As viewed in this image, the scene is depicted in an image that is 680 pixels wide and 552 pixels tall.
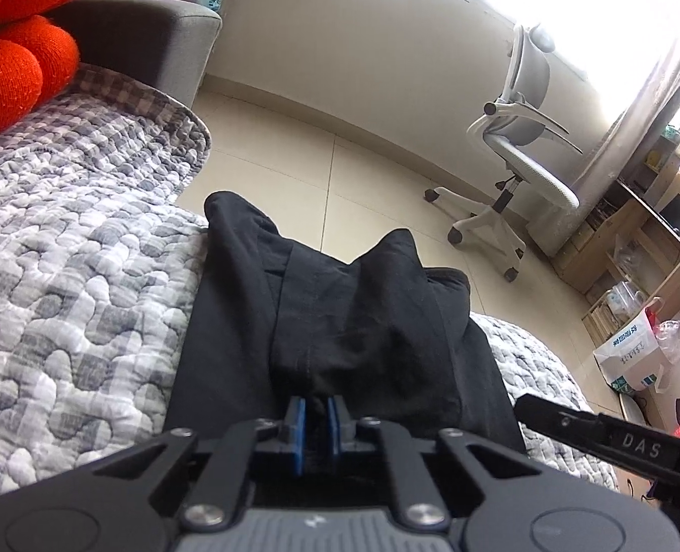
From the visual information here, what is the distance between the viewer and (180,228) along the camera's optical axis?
0.26 meters

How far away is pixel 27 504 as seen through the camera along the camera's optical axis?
0.136ft

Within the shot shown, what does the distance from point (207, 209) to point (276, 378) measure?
0.446ft

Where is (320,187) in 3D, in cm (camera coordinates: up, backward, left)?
(33.4, -139.8, 6.9)

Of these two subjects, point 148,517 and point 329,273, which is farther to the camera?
point 329,273

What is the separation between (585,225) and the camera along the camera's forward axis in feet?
6.20

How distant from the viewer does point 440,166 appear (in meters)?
2.08

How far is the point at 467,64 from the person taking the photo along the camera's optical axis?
1707 mm

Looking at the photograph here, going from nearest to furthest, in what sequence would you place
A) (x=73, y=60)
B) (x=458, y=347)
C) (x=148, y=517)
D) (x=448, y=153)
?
(x=148, y=517)
(x=458, y=347)
(x=73, y=60)
(x=448, y=153)

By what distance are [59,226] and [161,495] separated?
0.667 ft

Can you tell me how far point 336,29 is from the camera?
163.2 cm

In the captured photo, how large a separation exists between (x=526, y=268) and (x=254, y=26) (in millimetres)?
1871

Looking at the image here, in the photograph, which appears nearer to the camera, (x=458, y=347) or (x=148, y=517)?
(x=148, y=517)

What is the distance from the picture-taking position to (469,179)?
2109mm

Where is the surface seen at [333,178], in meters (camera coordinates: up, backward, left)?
(0.397, -1.504, 0.021)

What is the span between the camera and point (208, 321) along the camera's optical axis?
18.6 centimetres

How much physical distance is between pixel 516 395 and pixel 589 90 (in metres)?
2.23

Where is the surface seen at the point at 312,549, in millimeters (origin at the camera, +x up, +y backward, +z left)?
(-41, -46, 3)

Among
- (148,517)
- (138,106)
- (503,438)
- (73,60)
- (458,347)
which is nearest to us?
(148,517)

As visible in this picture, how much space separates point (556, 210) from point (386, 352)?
2231 mm

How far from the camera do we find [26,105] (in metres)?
0.25

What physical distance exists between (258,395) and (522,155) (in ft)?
5.29

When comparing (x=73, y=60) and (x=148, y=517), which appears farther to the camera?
(x=73, y=60)
